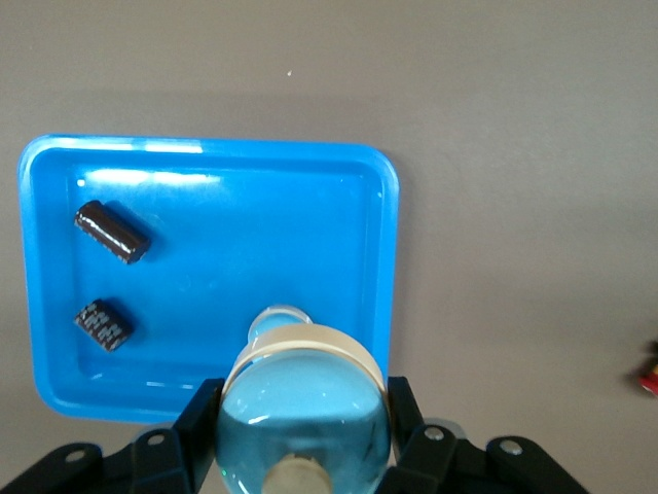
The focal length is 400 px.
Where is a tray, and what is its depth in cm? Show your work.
Position in the image: (254, 225)
Opposite edges: (26, 277), (392, 285)
Size in the image = √((392 − 26)² + (285 − 277)²) = 366 px
True size ≈ 32.9 cm
Depth = focal length × true size / size in the image = 400 × 32.9 / 366 = 36.0 cm
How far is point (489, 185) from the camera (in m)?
0.349
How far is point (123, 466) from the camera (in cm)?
10.6
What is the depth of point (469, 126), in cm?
34.2
